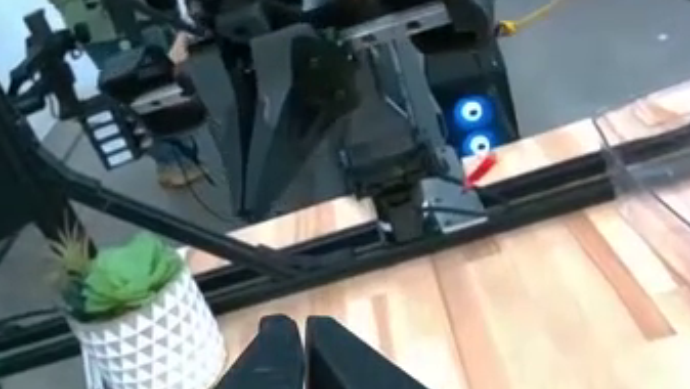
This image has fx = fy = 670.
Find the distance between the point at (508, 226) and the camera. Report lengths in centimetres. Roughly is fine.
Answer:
approx. 74 centimetres
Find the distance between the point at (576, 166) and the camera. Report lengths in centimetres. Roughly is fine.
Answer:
approx. 78 centimetres
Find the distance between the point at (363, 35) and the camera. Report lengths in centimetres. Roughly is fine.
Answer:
approx. 30 centimetres
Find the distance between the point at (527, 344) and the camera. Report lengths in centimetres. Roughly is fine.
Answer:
approx. 59 centimetres
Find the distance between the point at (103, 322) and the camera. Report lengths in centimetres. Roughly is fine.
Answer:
approx. 59 centimetres
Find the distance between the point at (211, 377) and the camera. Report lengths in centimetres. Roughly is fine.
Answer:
approx. 66 centimetres
